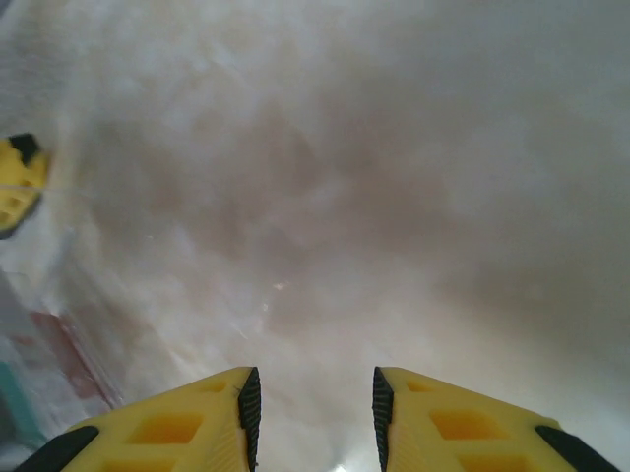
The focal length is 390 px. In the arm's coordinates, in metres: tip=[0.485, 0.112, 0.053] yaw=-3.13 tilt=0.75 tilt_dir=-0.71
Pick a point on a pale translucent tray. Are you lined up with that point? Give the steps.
Pale translucent tray: pixel (45, 315)
Where the gripper would land, going straight down: (386, 350)
Error right in the image: about -0.248 m
Error up in the image: about -0.011 m (as if seen from straight overhead; perspective puts the point's pixel above the landing spot)
Image right, in the arm's axes = (cos(yaw), sin(yaw)) = (cos(-3.13), sin(-3.13)) = (-1.000, -0.012)
Image up, in the arm's axes = (-sin(yaw), cos(yaw)) = (0.012, -1.000)
Move = error right * image right + error up * image up = -0.248 * (-1.000, -0.012) + (-0.011) * (0.012, -1.000) = (0.248, 0.014) m
Goal = tip + move = (0.485, 0.112) + (0.248, 0.014) = (0.733, 0.126) m
Length of the move = sqrt(0.248^2 + 0.014^2) = 0.248 m
Lined up (within 0.02 m)? 0.248 >= 0.02, so no
